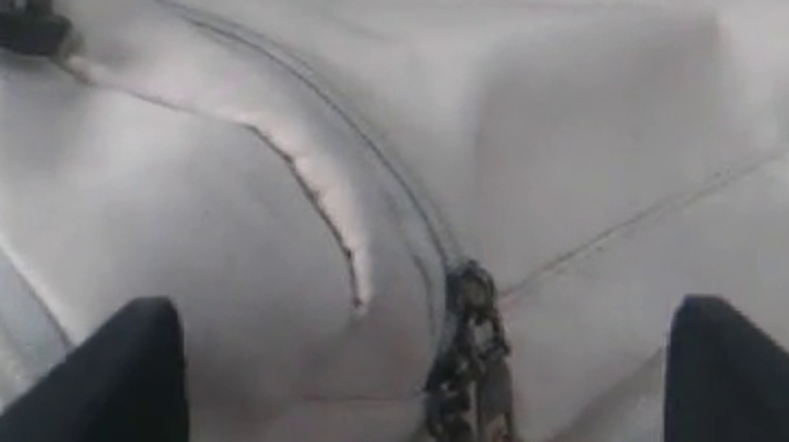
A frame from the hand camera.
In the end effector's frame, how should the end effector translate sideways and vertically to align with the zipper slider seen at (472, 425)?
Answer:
right by 10 millimeters; down by 64 millimeters
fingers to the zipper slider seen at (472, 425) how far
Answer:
98 millimeters
